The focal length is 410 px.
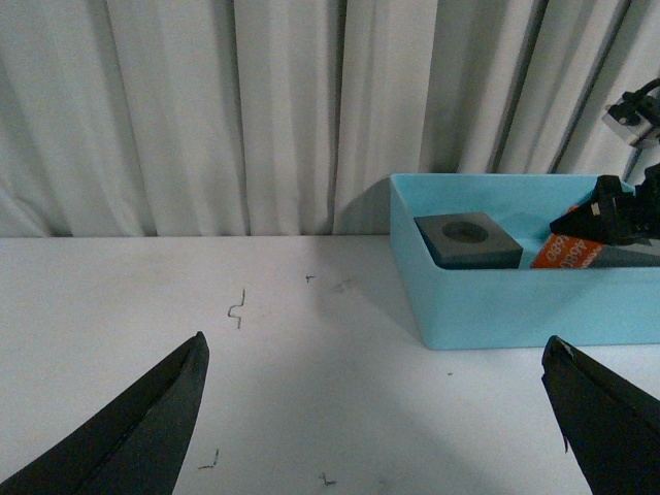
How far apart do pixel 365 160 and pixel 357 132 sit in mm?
40

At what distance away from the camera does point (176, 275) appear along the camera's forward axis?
522 mm

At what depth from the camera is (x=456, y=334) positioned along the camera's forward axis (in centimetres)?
40.4

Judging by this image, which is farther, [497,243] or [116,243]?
[116,243]

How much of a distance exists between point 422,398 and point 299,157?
1.087 feet

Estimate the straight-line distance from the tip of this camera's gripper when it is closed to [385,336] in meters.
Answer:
0.35

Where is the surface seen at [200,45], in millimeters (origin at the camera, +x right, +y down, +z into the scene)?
(-144, -232, 456)

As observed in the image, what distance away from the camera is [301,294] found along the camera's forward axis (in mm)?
495

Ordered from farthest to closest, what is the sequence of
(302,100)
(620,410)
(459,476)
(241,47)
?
(302,100) → (241,47) → (459,476) → (620,410)

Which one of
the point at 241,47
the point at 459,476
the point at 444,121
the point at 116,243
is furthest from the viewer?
the point at 116,243

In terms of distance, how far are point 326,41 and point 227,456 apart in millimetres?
430

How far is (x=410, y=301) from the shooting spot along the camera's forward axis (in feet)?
1.54

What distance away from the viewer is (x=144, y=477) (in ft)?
0.24

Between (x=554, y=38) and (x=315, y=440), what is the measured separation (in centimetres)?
50.2

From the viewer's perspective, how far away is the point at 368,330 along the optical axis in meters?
0.45

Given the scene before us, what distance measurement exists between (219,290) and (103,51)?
0.990ft

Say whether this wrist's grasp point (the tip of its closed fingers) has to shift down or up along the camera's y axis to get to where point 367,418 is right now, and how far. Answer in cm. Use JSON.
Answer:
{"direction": "down", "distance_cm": 11.9}

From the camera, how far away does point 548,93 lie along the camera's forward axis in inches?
19.91

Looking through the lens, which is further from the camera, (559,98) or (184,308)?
(559,98)

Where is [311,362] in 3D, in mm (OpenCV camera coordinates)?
(-17, 107, 403)

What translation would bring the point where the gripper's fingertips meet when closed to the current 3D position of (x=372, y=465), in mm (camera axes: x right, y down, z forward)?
(24, 140, 210)

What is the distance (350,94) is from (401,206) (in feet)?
0.48

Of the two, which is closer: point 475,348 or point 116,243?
point 475,348

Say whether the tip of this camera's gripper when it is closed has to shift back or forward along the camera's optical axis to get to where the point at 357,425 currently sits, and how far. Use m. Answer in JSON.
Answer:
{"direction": "forward", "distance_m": 0.242}

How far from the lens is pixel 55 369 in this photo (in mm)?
389

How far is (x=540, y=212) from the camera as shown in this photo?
594mm

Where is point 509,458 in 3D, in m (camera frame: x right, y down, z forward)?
(0.141, 0.160, 0.318)
